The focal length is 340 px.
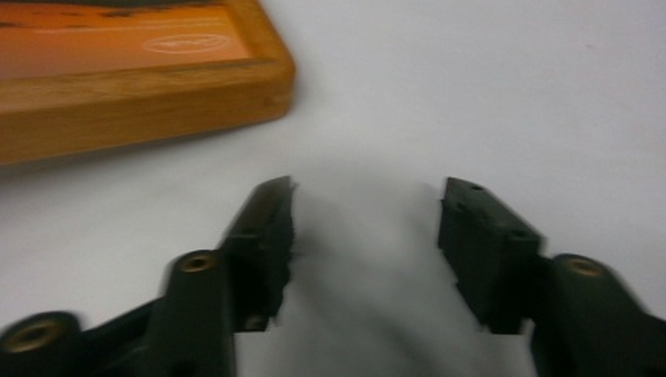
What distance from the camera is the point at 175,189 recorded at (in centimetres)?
14.6

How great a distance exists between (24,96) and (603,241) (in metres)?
0.229

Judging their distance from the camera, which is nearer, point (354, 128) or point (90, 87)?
point (90, 87)

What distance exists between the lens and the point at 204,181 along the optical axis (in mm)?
149

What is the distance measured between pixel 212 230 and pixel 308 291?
4.3 centimetres

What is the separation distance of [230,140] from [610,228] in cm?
17.5

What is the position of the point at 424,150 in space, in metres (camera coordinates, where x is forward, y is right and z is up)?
(0.163, 0.044, 0.018)

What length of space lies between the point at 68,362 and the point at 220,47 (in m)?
0.161

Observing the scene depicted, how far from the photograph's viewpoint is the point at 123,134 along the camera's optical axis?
134 mm

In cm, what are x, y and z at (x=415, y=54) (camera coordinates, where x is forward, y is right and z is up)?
(19.9, 4.9, 7.8)

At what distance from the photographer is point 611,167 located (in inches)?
6.55

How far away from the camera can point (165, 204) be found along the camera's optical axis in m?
0.142

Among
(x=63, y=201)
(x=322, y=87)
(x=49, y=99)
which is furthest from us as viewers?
(x=322, y=87)

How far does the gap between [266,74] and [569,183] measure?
0.486 feet

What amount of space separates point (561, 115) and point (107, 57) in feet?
0.781

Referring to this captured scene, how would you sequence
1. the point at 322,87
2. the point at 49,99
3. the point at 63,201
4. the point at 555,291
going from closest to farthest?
the point at 555,291 → the point at 49,99 → the point at 63,201 → the point at 322,87

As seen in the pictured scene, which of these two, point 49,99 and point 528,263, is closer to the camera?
point 528,263

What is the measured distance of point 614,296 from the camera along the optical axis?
6.0cm

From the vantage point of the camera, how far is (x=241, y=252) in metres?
0.070

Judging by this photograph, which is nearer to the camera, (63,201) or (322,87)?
(63,201)

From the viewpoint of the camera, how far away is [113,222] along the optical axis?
0.451 ft

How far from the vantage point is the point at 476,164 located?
6.35 inches

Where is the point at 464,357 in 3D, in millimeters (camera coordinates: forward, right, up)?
(119, 46, -59)
